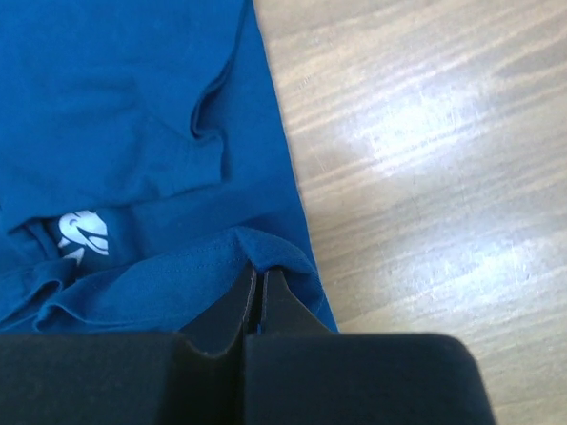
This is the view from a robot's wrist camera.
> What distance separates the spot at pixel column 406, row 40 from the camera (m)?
0.175 m
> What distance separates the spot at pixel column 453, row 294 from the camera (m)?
0.185 m
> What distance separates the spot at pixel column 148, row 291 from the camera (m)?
0.151 m
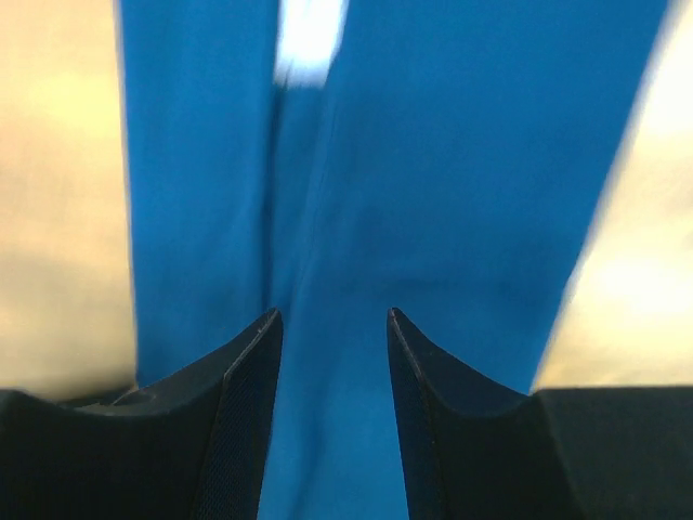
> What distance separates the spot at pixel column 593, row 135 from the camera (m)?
0.151 m
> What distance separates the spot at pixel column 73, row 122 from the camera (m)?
0.232 m
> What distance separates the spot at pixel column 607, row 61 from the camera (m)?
0.142 m
